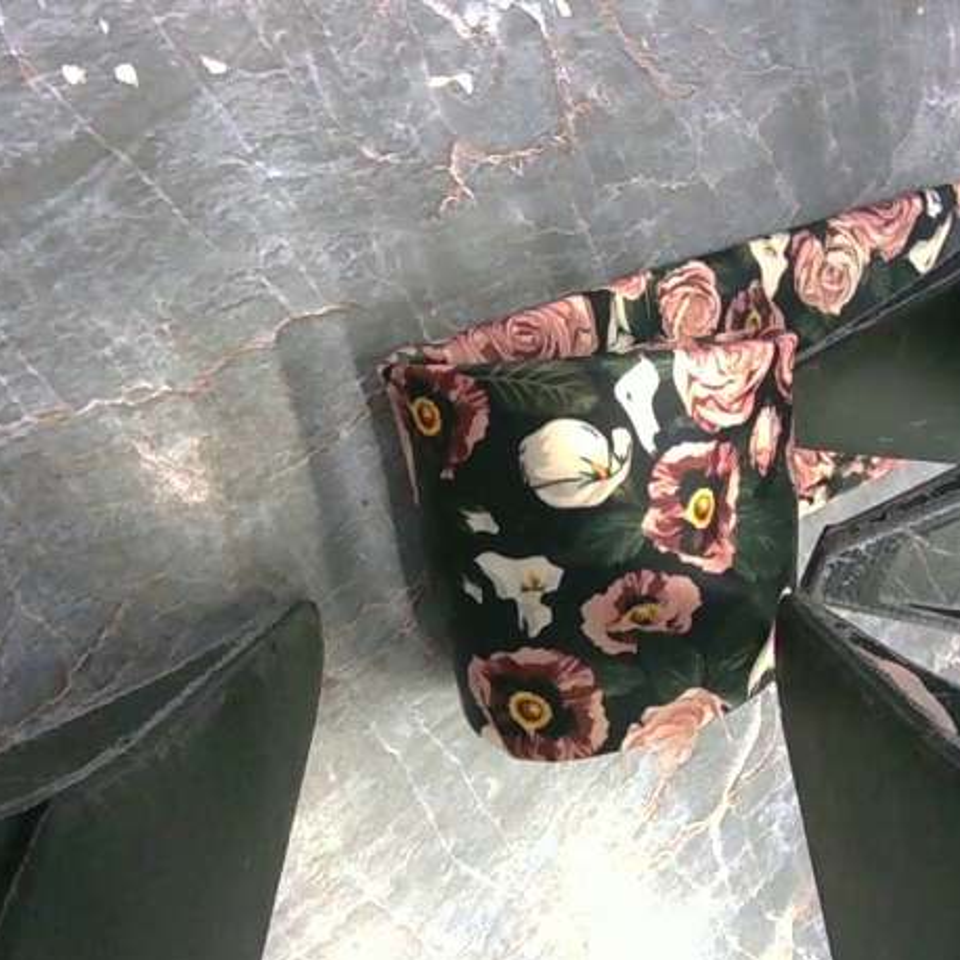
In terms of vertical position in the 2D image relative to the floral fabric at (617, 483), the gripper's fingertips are further down.
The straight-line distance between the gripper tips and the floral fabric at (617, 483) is 3.0 centimeters.
